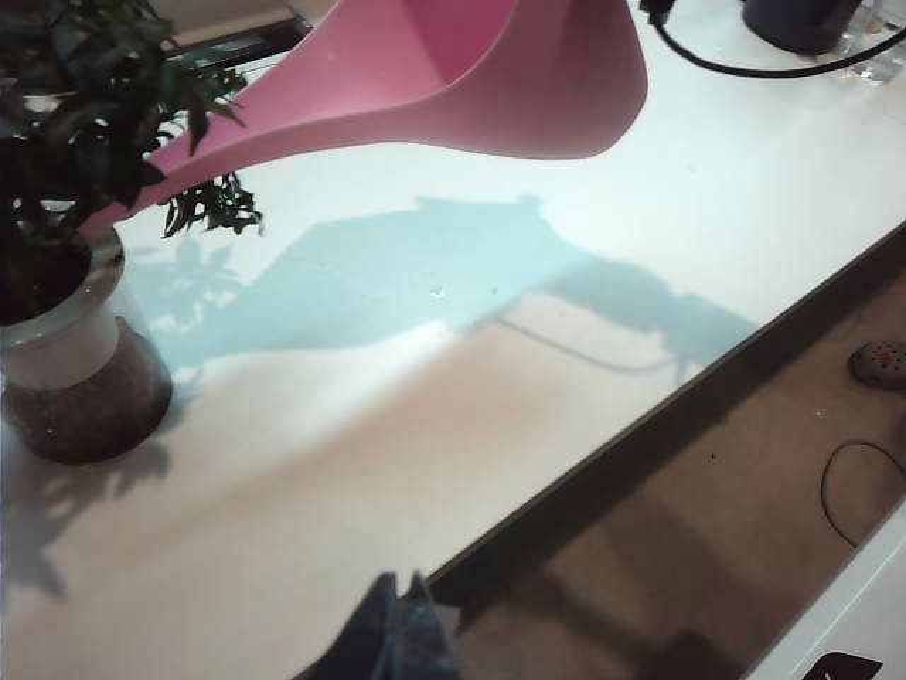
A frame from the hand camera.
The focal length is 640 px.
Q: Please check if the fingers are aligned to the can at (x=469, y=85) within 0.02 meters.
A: no
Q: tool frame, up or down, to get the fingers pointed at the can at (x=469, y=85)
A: up
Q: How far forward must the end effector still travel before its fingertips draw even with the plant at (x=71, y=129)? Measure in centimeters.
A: 15.5 centimeters
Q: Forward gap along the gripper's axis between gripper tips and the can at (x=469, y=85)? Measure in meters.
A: 0.281 meters
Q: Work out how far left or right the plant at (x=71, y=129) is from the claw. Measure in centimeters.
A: left: 12.3 centimeters
